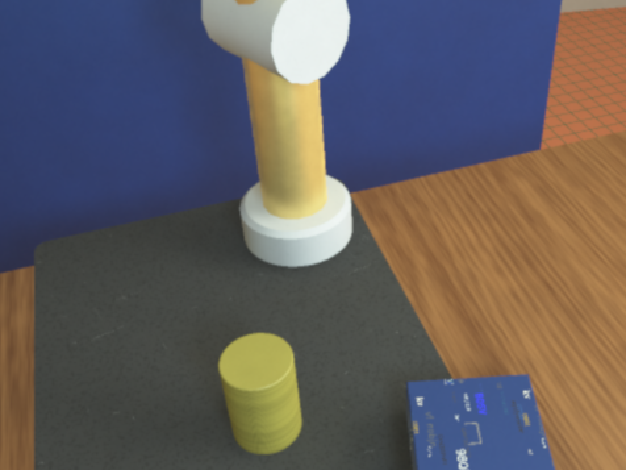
Of the two, the box @ column 478, row 454 and the spot at column 313, row 80, the one nearest the camera is the box @ column 478, row 454.
Along the camera's viewing axis, the cylinder @ column 261, row 392 is 40.5 cm out.
The scene depth at the spot at column 450, row 429 is 40.8 cm.
The range from the camera to the spot at column 243, row 367 is 41.5 cm.
Along the optical axis, the spot at column 358, row 258 lies beyond the spot at column 470, row 420 by 15.5 cm.
The estimated depth of the spot at column 435, row 439 from the camera is 40.5 cm.
The distance between the lens and the spot at column 250, row 242 is 56.9 cm.
